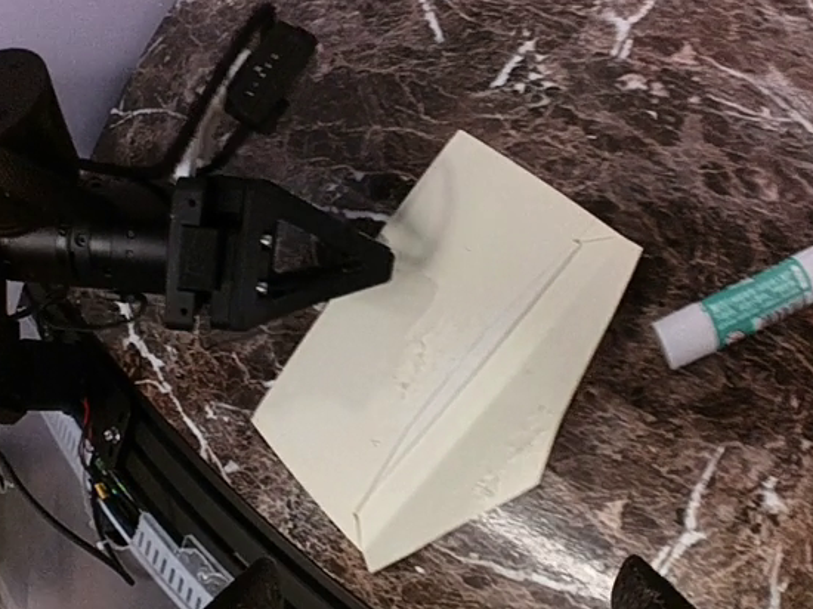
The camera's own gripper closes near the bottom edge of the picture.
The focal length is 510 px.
What is the lateral distance, with direction, from the gripper tips to the teal label at <757, 302>? A rough figure will do. Write numbers in words.
Right thirteen centimetres.
Figure out whether the envelope at <416, 410> lies left or right of the hand.
Left.
How far must the end effector move forward until its tips are level with the envelope at <416, 410>? A rough figure will do. Write numbers in words.
Sixteen centimetres.
Compute the distance along the gripper's forward axis from the finger tips to the teal label at <757, 302>. A rough figure will do. Write numbers in words.
Eleven centimetres.
